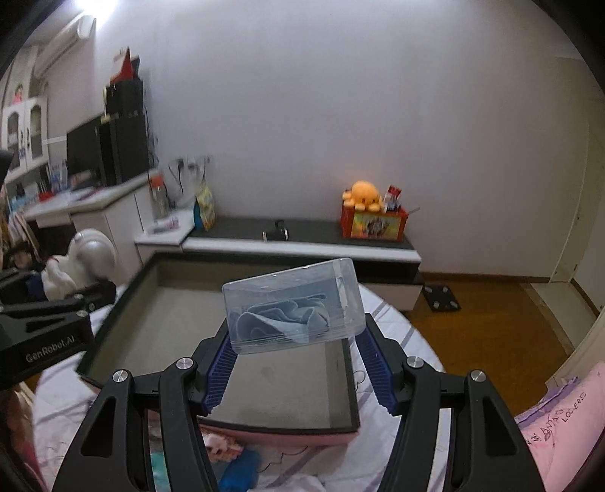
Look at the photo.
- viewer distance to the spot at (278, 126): 105 centimetres.
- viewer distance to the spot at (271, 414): 19 centimetres.
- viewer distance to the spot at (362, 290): 35 centimetres.
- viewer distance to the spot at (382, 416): 18 centimetres.
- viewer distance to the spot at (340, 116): 101 centimetres.
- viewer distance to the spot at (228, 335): 10 centimetres.
